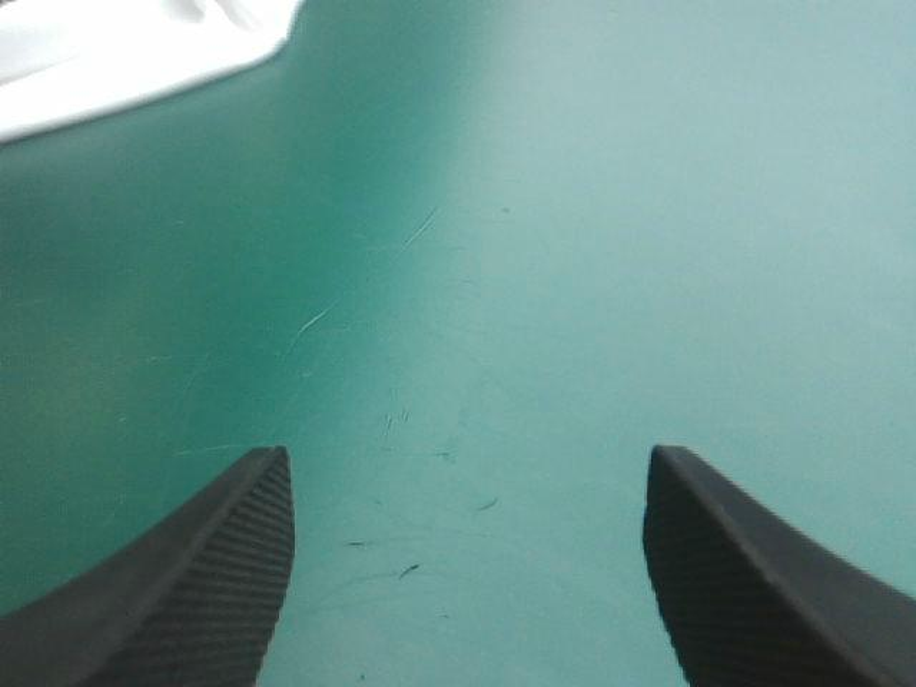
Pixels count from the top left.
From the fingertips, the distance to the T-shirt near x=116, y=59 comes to 14.7 in.
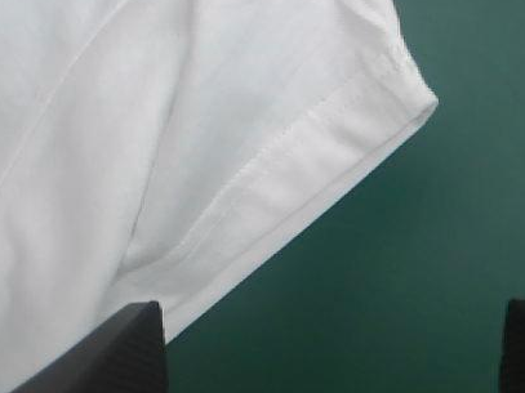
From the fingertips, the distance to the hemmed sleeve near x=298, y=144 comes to 4.0 in.
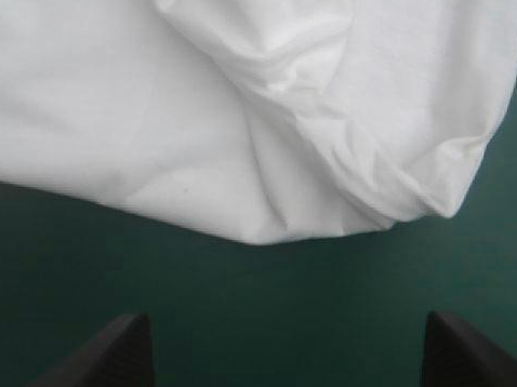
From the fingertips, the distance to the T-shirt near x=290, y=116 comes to 5.0 in.
